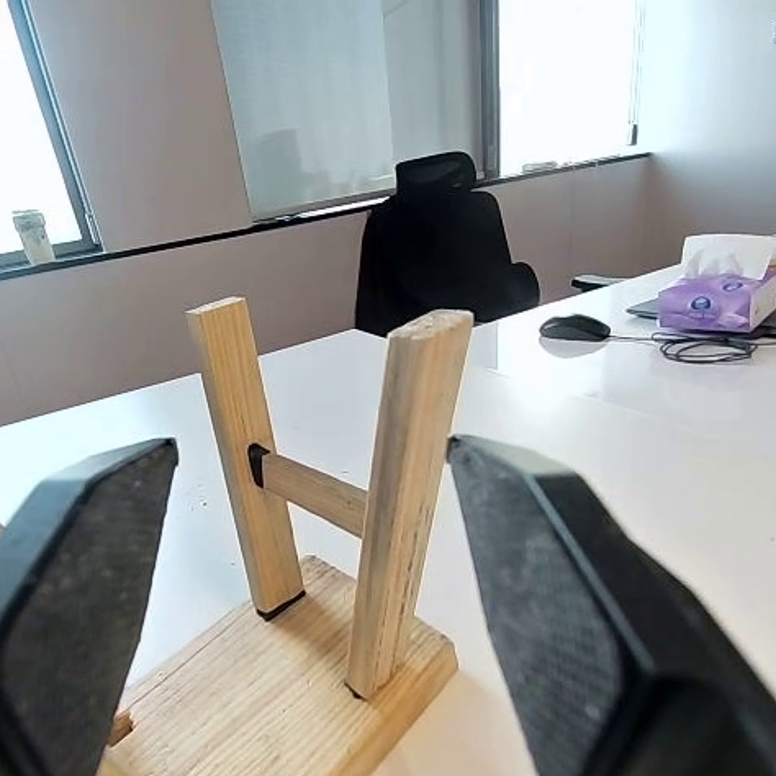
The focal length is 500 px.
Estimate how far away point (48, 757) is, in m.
0.06
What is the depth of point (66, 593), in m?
0.07
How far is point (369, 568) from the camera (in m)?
0.20
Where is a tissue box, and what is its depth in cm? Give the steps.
Position in the image: (719, 303)
Edges: (716, 276), (721, 331)
Apparent size = √((721 - 716)² + (331 - 276)²) = 55 px
Physical size ≈ 7.6 cm
Depth = focal length × physical size / apparent size = 500 × 7.6 / 55 = 69.1 cm
